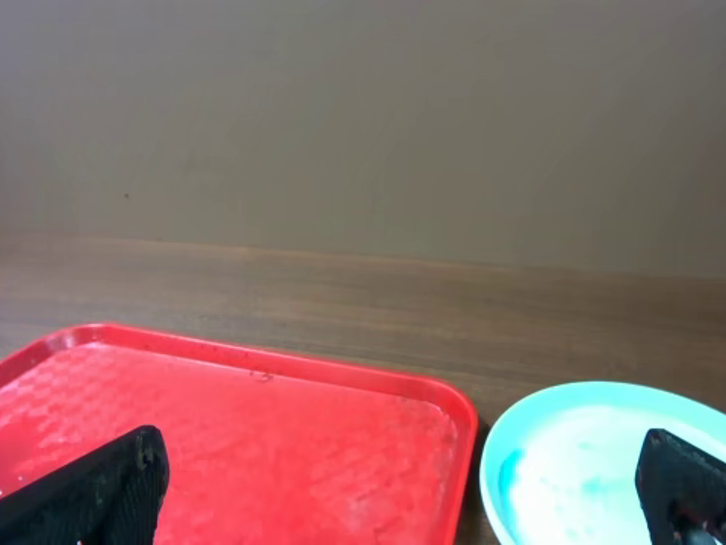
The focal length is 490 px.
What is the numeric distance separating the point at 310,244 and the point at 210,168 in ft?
0.547

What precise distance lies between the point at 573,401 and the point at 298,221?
0.434 metres

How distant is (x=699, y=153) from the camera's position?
19.23 inches

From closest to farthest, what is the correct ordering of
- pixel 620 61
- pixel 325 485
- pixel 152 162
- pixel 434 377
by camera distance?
1. pixel 325 485
2. pixel 434 377
3. pixel 620 61
4. pixel 152 162

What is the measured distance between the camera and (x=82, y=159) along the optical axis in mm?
734

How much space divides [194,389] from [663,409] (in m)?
0.360

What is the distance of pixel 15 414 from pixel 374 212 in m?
0.410

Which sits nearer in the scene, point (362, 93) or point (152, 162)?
point (362, 93)

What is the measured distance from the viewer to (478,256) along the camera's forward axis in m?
0.613

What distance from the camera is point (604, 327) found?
1.527ft

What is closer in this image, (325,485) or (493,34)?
(325,485)

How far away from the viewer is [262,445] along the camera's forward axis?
352 mm

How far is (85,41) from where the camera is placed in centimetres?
65.4

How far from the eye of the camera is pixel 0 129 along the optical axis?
2.477ft

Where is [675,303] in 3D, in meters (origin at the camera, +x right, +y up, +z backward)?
(0.335, -0.033, -0.499)

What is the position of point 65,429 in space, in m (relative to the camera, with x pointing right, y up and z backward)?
(-0.220, -0.116, -0.381)

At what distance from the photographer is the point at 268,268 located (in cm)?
64.1
